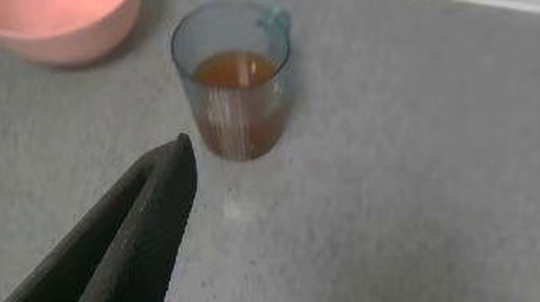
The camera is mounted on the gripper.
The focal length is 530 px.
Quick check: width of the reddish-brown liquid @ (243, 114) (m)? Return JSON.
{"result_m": 0.07}
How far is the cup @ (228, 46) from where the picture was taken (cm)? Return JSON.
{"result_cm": 42}
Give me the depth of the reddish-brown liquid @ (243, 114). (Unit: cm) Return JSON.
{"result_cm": 39}
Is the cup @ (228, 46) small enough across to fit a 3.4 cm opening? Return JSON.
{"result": false}
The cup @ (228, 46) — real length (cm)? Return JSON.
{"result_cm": 12}
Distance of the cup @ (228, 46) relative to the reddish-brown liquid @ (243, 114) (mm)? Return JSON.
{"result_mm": 64}
